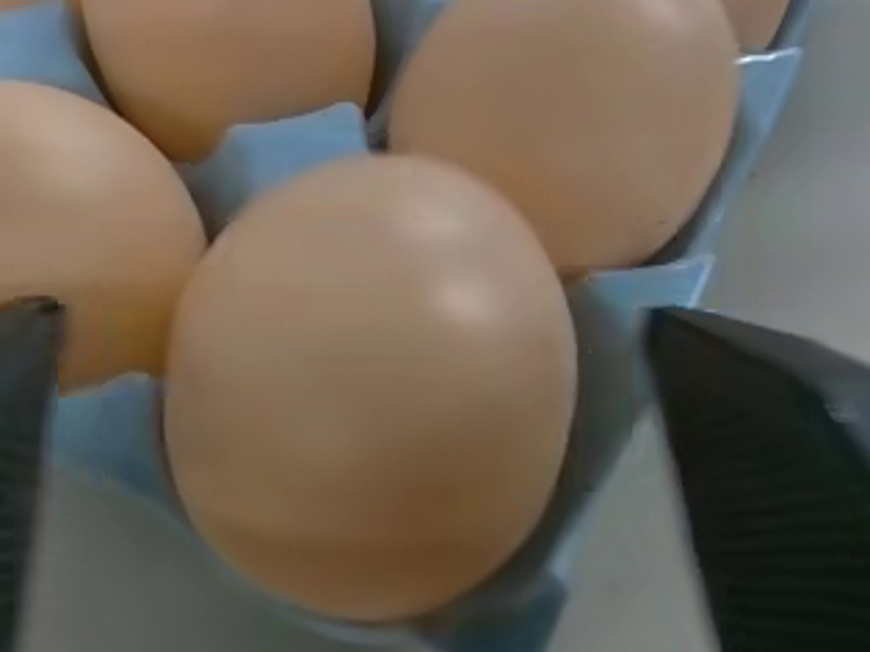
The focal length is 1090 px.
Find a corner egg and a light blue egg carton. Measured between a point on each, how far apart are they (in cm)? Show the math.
Corner egg: pixel (368, 385), depth ≈ 9.2 cm
Light blue egg carton: pixel (23, 48), depth ≈ 15.7 cm
Offset across the image ≈ 6.1 cm
Depth offset = 15.7 - 9.2 = 6.5 cm
Distance = sqrt(offset across the image^2 + depth offset^2) = sqrt(6.1^2 + 6.5^2) = 8.9 cm
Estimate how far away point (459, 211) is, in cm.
10.1
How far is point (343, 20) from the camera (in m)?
0.152
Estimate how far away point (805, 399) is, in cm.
7.5
